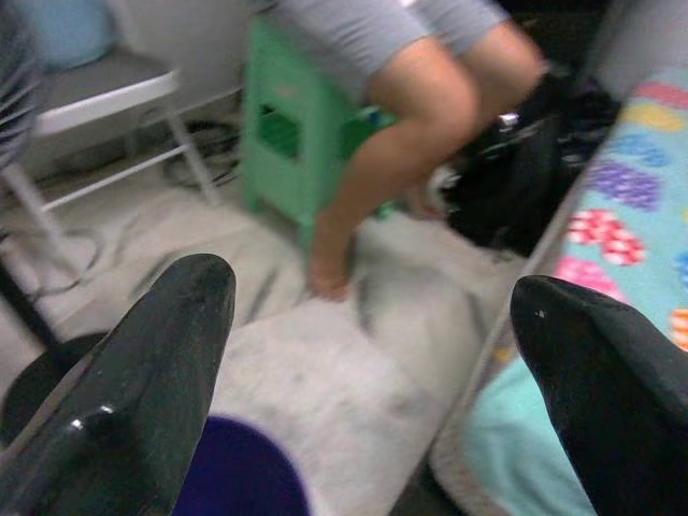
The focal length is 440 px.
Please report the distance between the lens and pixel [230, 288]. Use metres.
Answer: approximately 0.095 meters
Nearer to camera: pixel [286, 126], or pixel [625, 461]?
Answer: pixel [625, 461]
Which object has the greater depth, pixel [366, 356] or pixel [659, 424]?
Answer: pixel [366, 356]
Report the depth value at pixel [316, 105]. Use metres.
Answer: approximately 0.889 meters
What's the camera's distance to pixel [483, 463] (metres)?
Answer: approximately 0.451 meters
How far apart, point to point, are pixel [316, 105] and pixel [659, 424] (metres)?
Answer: approximately 0.902 meters
